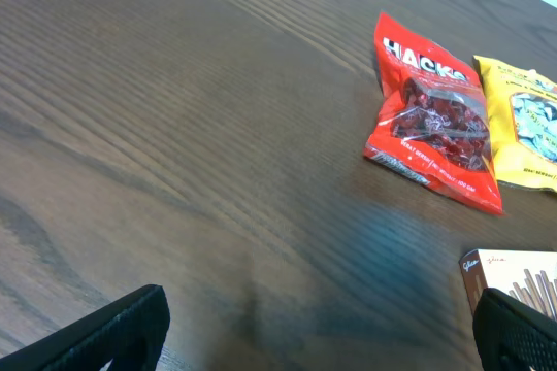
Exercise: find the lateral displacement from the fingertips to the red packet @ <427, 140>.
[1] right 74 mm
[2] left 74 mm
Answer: [1]
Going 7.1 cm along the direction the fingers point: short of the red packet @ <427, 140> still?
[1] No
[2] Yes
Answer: [2]
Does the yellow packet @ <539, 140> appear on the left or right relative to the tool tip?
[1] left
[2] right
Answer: [2]
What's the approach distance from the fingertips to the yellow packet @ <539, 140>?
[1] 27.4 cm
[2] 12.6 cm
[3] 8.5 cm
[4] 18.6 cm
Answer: [4]
